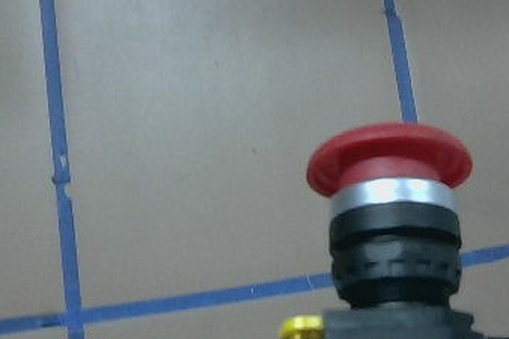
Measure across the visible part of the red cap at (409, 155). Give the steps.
True size ≈ 3.8 cm
Edges: (309, 162), (467, 152)
Size in pixels = sqrt((467 - 309)^2 + (162 - 152)^2) = 158 px
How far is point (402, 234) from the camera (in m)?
0.15
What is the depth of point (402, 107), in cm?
48.2
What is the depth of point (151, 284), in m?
0.46
